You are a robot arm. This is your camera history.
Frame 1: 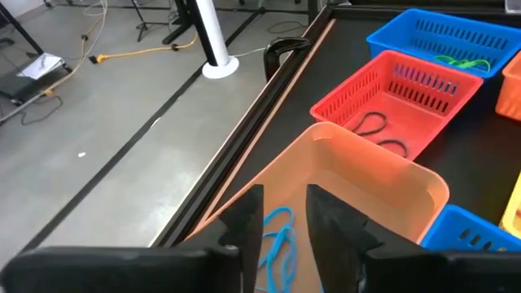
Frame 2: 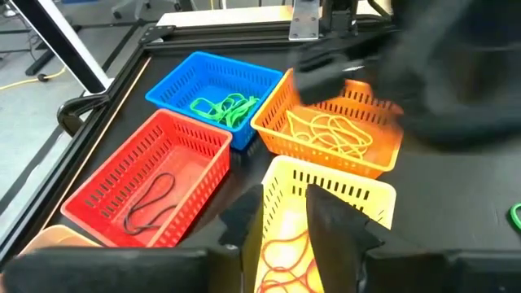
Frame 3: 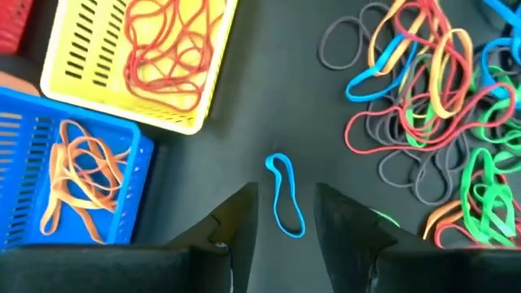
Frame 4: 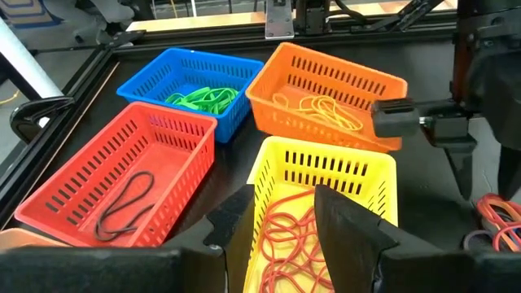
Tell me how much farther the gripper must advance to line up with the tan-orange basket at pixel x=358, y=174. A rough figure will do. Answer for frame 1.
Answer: 144 millimeters
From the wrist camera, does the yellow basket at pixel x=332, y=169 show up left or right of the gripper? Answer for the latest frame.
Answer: Right
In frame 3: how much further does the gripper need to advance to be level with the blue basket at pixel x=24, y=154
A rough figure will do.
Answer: 100 millimeters
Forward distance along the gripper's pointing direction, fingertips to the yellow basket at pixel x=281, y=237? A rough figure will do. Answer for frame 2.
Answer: 123 millimeters
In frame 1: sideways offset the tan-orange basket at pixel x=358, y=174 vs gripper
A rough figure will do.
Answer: 86 millimeters right
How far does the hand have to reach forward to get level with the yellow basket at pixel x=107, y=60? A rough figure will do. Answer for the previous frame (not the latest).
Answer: 135 millimeters
